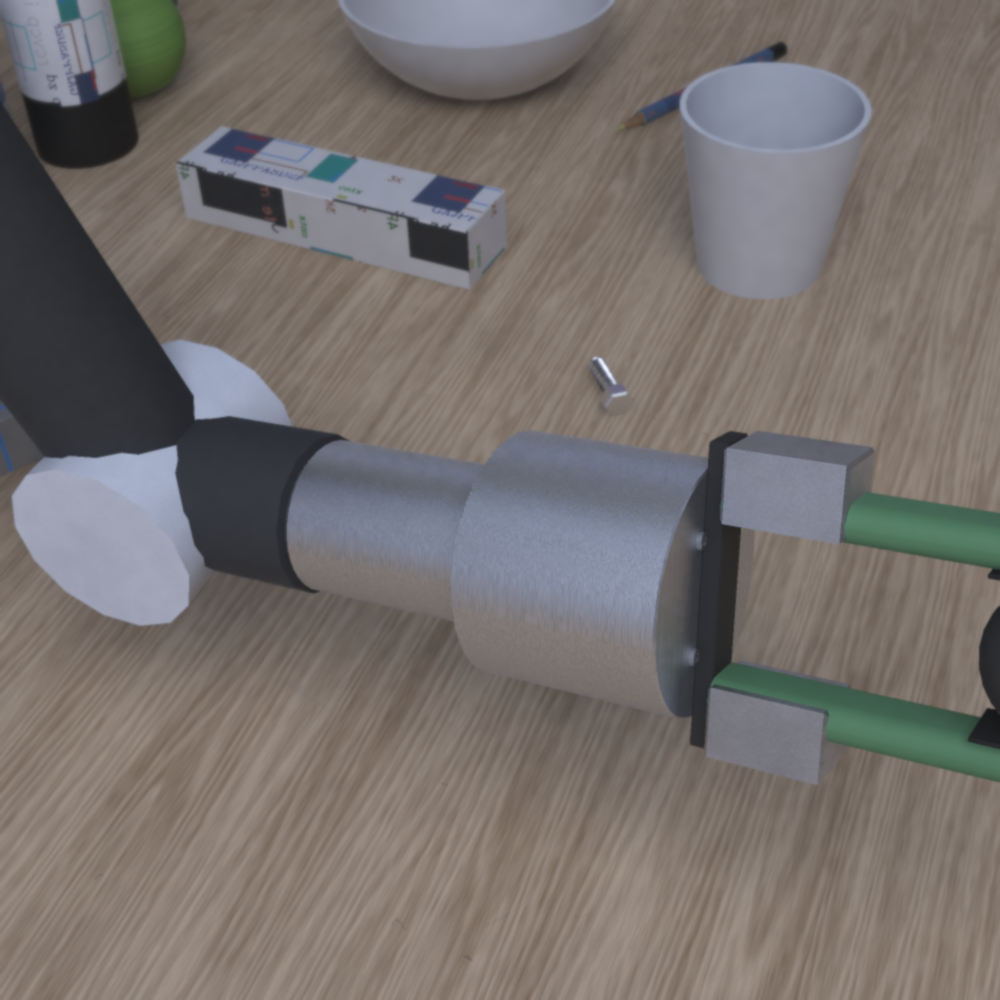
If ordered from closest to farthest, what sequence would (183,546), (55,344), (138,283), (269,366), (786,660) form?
(55,344) < (183,546) < (786,660) < (269,366) < (138,283)

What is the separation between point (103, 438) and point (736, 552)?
0.20 m

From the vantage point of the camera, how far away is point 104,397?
1.513 feet

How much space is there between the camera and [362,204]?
0.76m

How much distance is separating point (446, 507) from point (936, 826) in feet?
0.70

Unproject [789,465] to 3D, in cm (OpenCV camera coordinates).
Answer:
(7.5, -0.9, 38.6)

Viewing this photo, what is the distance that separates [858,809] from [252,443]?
0.24 m

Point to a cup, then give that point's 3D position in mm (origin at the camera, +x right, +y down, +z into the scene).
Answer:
[769,192], at (126, -144, 697)

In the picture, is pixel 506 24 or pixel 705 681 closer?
pixel 705 681

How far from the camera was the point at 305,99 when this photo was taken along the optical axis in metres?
0.92

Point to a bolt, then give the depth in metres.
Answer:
(610, 388), 0.679 metres

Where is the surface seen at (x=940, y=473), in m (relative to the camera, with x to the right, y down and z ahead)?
(0.192, -0.012, 0.648)

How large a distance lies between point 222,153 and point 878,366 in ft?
1.20

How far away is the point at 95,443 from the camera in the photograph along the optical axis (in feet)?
1.54

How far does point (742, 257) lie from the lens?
0.73 m

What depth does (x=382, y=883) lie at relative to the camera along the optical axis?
1.653 feet

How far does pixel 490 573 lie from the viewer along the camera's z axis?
410 millimetres

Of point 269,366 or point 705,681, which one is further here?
point 269,366

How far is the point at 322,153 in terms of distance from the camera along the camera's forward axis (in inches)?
31.55
